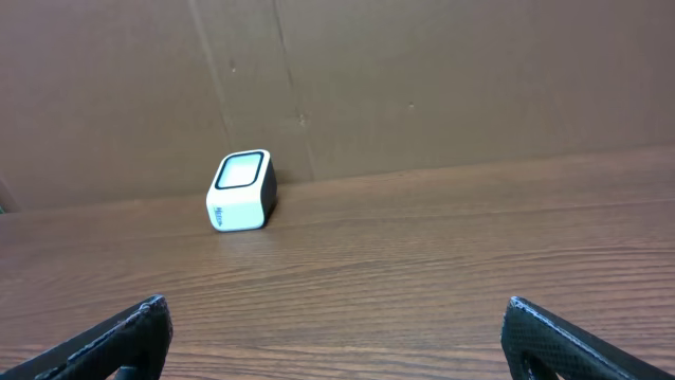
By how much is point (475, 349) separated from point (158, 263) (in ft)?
1.41

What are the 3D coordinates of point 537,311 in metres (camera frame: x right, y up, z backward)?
(0.047, -0.029, -0.081)

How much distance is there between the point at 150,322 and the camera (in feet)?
0.28

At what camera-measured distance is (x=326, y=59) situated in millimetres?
568

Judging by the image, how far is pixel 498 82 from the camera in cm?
54.1

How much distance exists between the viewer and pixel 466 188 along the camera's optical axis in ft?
1.73

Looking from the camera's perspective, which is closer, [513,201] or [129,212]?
[513,201]

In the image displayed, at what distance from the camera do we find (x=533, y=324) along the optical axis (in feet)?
0.26

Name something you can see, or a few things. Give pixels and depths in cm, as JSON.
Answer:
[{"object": "brown cardboard wall", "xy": [422, 85], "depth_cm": 56.1}]

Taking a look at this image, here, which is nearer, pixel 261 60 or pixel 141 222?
pixel 261 60

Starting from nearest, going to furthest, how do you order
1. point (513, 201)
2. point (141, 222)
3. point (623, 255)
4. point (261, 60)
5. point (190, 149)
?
point (623, 255) → point (513, 201) → point (261, 60) → point (141, 222) → point (190, 149)

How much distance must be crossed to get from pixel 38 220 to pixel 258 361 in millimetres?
724

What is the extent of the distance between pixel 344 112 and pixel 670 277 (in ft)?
1.52

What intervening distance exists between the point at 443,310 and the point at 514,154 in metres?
0.37

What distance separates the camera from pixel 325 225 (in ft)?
1.65

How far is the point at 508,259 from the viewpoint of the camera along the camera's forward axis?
372 mm

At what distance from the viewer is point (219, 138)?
26.01 inches

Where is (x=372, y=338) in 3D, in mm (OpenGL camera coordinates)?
(32, -135, -313)
